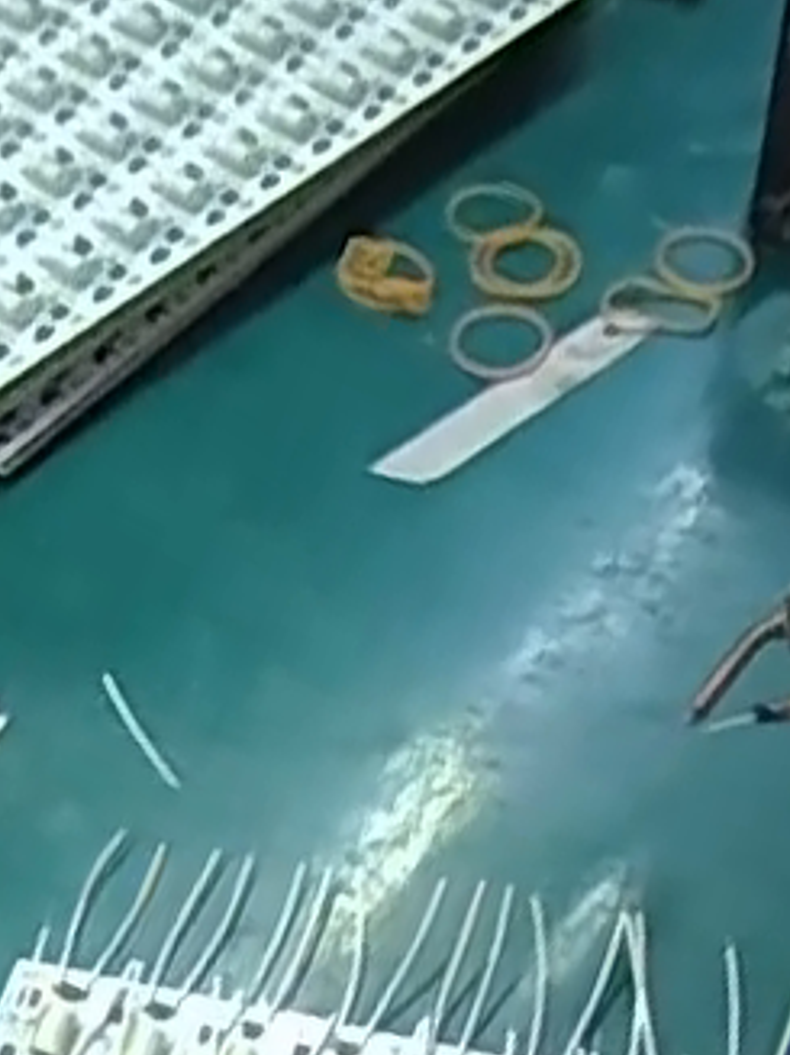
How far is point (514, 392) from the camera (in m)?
0.549
